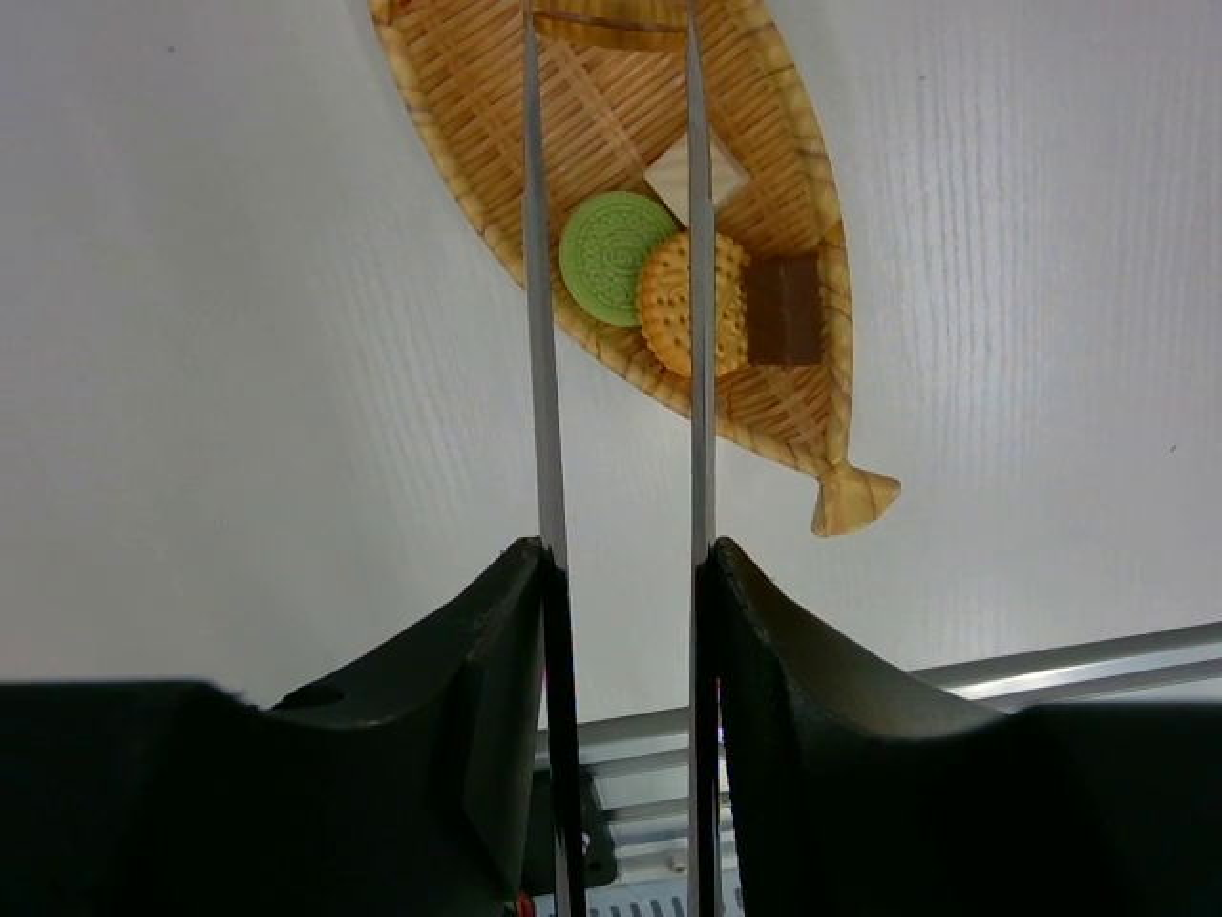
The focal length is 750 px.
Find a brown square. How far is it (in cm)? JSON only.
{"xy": [781, 312], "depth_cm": 24.3}
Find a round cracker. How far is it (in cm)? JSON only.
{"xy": [667, 308], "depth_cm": 23.8}
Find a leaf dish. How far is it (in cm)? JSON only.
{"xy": [611, 106], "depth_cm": 24.4}
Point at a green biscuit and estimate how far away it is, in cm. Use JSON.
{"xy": [615, 255], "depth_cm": 24.4}
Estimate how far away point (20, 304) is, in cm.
28.2
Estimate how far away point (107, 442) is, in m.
0.303
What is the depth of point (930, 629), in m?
0.326
